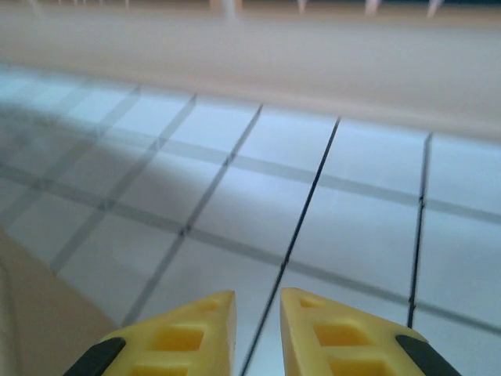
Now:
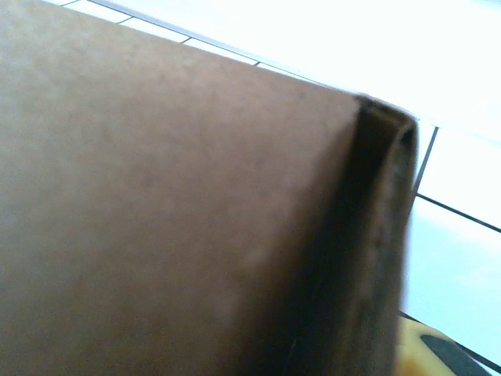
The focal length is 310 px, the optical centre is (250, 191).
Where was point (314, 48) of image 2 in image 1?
[177, 69]
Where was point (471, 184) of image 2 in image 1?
[273, 143]
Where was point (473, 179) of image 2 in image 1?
[276, 139]
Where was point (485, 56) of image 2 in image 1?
[275, 51]
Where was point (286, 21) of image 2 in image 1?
[153, 54]
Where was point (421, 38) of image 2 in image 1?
[234, 47]
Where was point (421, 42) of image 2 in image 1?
[236, 50]
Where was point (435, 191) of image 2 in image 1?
[245, 153]
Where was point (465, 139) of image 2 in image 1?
[280, 111]
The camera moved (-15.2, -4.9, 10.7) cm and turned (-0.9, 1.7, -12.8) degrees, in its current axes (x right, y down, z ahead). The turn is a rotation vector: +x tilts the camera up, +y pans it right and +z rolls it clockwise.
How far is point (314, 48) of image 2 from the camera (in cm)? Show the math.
Match in image 1: (177, 69)
Lens distortion: small
Corrected for the turn = (177, 69) rotated by (0.9, -1.7, 12.8) degrees = (197, 48)
Shift in x = 197 − 314 = -117 px
Pixels from centre = 197 − 250 = -53 px
Depth = (focal length × move right − pixels from centre × move ahead) / shift = (310 × (-15.2) − (-53) × 10.7) / (-117) = (-4712 − (-567.1)) / (-117) = -4144.9 / (-117) = 35.4 cm
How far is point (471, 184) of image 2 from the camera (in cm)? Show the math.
Match in image 1: (273, 143)
Lens distortion: small
Corrected for the turn = (273, 143) rotated by (0.9, -1.7, 12.8) degrees = (274, 143)
Shift in x = 274 − 471 = -197 px
Pixels from centre = 274 − 250 = 24 px
Depth = (focal length × move right − pixels from centre × move ahead) / shift = (310 × (-15.2) − 24 × 10.7) / (-197) = (-4712 − 256.8) / (-197) = -4968.8 / (-197) = 25.2 cm
